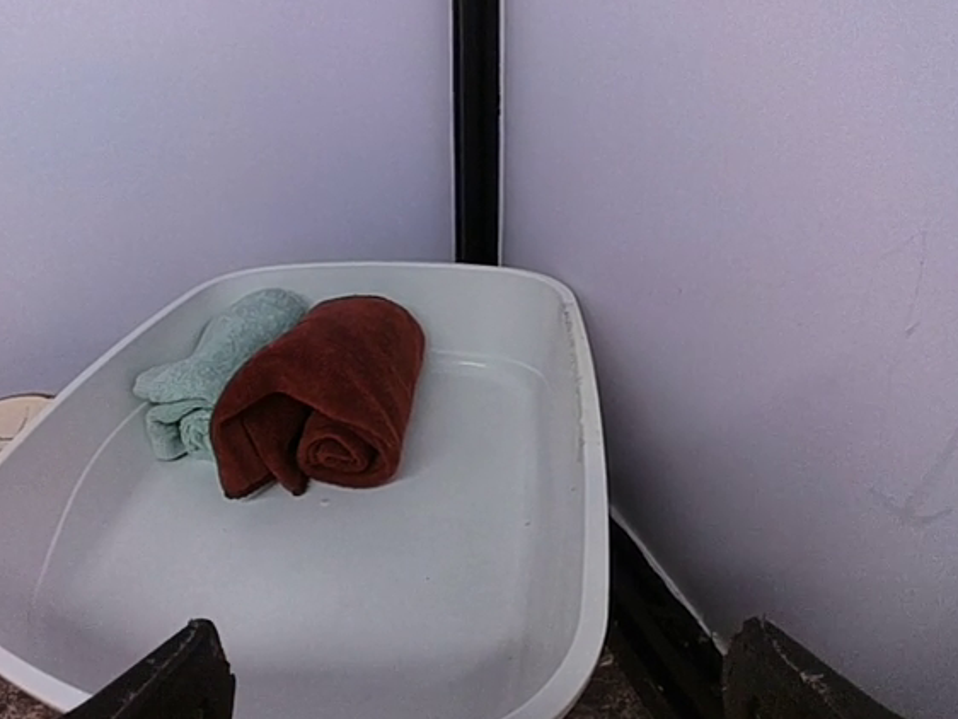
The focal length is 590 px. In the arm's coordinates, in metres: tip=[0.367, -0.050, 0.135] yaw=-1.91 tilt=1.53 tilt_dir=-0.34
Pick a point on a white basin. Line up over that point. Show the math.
White basin: at (409, 624)
Where the gripper would land: below the picture
Error right in the picture ≈ -0.032 m
Error up in the picture ≈ 0.102 m
Picture right, in the arm's axes = (cos(yaw), sin(yaw)) = (cos(-1.91), sin(-1.91)) = (-0.333, -0.943)
Picture up, in the arm's axes = (-sin(yaw), cos(yaw)) = (0.943, -0.333)
Move = error right · picture right + error up · picture up = -0.032 · (-0.333, -0.943) + 0.102 · (0.943, -0.333) = (0.107, -0.004) m
Target = tip + move = (0.367, -0.050) + (0.107, -0.004) = (0.474, -0.054) m
Length of the move = √(0.107² + (-0.004)²) = 0.107 m
Lined up to begin with (within 0.02 m)? 0.107 ≥ 0.02, so no
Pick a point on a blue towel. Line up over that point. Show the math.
Blue towel: at (181, 389)
Where the gripper would land: below the picture
Error right in the picture ≈ -0.172 m
Error up in the picture ≈ 0.207 m
Picture right, in the arm's axes = (cos(yaw), sin(yaw)) = (cos(-1.91), sin(-1.91)) = (-0.333, -0.943)
Picture up, in the arm's axes = (-sin(yaw), cos(yaw)) = (0.943, -0.333)
Move = error right · picture right + error up · picture up = -0.172 · (-0.333, -0.943) + 0.207 · (0.943, -0.333) = (0.252, 0.093) m
Target = tip + move = (0.367, -0.050) + (0.252, 0.093) = (0.619, 0.043) m
Length of the move = √(0.252² + 0.093²) = 0.269 m
Lined up to begin with (within 0.02 m)? 0.269 ≥ 0.02, so no
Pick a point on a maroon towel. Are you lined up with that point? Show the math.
Maroon towel: at (317, 406)
Where the gripper would land: below the picture
Error right in the picture ≈ -0.083 m
Error up in the picture ≈ 0.191 m
Picture right, in the arm's axes = (cos(yaw), sin(yaw)) = (cos(-1.91), sin(-1.91)) = (-0.333, -0.943)
Picture up, in the arm's axes = (-sin(yaw), cos(yaw)) = (0.943, -0.333)
Move = error right · picture right + error up · picture up = -0.083 · (-0.333, -0.943) + 0.191 · (0.943, -0.333) = (0.208, 0.015) m
Target = tip + move = (0.367, -0.050) + (0.208, 0.015) = (0.575, -0.035) m
Length of the move = √(0.208² + 0.015²) = 0.209 m
Lined up (within 0.02 m)? 0.209 ≥ 0.02, so no
